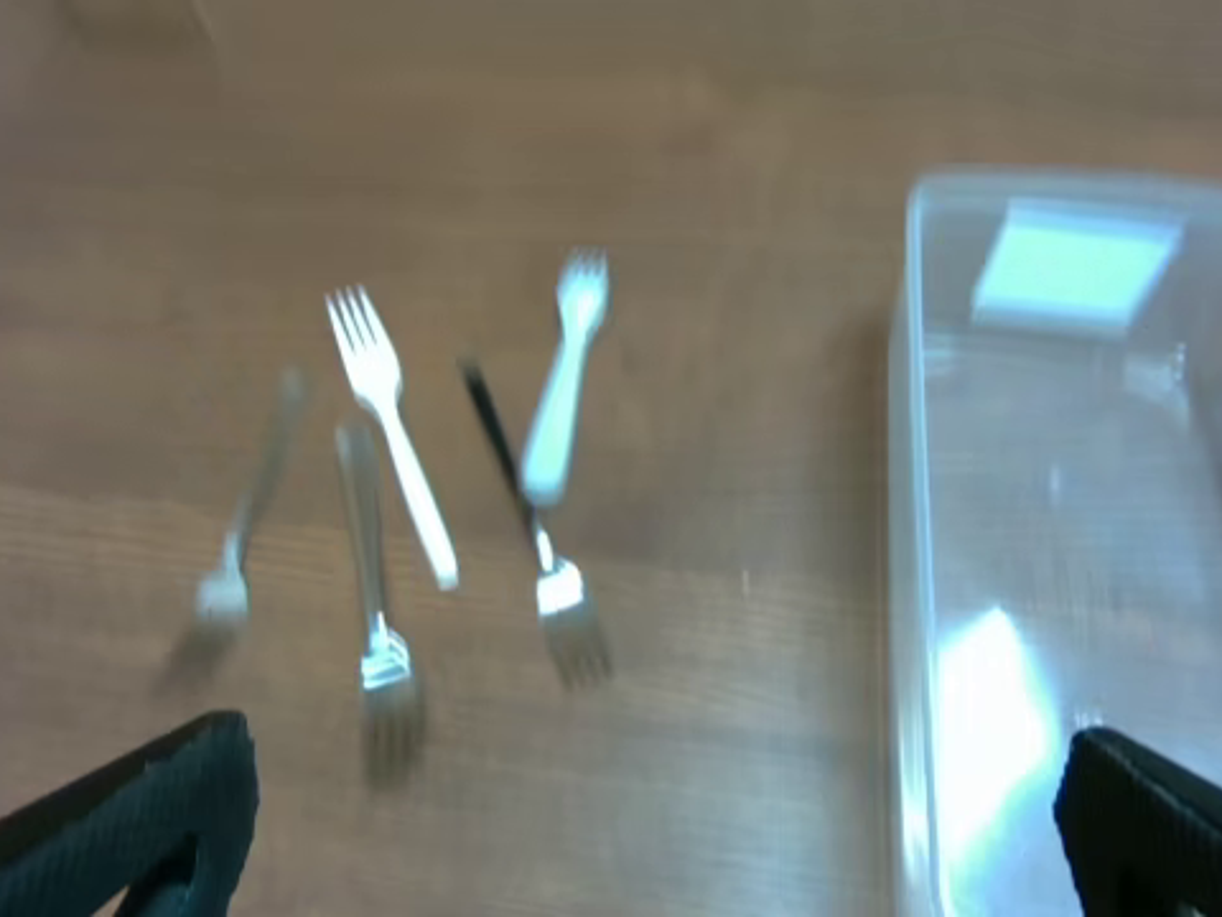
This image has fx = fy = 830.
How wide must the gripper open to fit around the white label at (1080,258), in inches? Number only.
3
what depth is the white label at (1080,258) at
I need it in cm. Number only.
40
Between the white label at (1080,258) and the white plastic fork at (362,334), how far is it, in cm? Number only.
38
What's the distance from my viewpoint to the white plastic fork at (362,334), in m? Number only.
0.46
